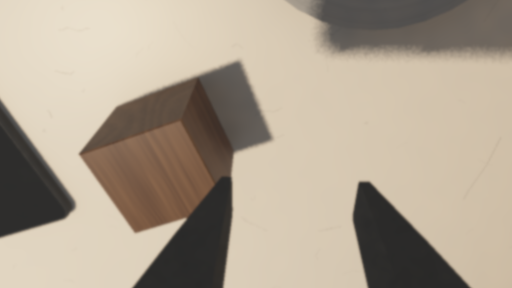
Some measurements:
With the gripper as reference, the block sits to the left.
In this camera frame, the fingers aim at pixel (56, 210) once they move down.
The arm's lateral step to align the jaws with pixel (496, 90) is 135 mm right.
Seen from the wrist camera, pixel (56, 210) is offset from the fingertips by 163 mm left.
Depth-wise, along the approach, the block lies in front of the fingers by 56 mm.
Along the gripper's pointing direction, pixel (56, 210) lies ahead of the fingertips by 102 mm.
